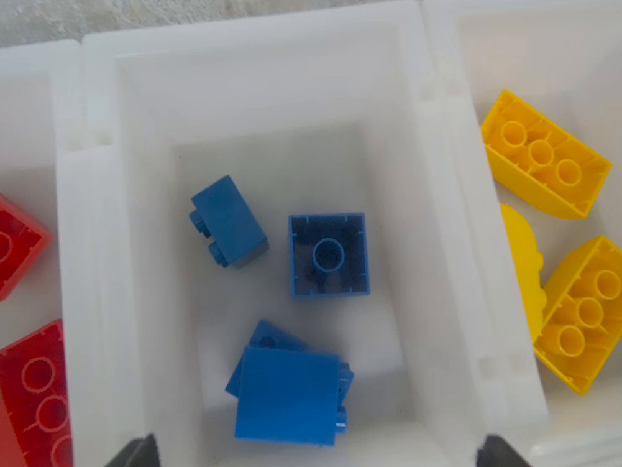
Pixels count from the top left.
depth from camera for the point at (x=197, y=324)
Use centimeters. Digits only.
20.0
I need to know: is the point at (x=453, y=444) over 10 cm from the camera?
Yes.
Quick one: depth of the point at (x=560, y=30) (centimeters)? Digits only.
16.8
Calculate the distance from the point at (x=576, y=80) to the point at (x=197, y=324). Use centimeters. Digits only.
23.0
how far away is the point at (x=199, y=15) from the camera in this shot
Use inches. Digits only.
9.0
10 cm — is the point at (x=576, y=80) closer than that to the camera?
No.
